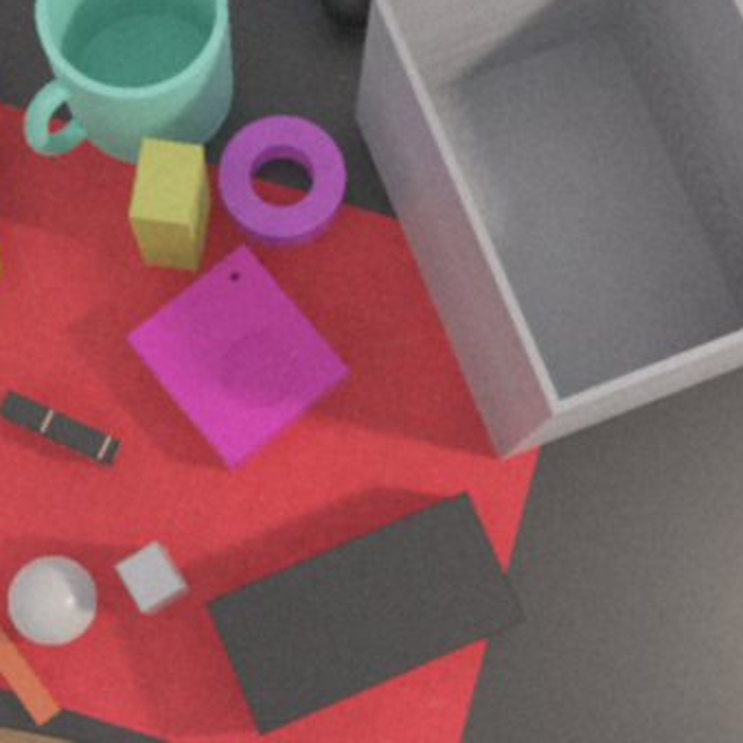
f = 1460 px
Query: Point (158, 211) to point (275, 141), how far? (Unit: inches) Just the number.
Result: 3.8
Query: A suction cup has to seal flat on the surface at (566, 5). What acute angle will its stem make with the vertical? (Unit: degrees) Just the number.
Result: 90
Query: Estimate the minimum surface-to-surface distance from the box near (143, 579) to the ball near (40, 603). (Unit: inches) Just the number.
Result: 0.6
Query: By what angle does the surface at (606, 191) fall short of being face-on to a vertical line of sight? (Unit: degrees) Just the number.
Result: 0
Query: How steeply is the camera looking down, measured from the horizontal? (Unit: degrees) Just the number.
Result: 79
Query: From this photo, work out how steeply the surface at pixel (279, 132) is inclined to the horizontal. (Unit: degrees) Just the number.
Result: 1
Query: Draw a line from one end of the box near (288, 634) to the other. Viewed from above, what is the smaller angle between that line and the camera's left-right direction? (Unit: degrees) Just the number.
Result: 24
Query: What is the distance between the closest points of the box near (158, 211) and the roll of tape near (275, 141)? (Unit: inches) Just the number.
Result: 0.2
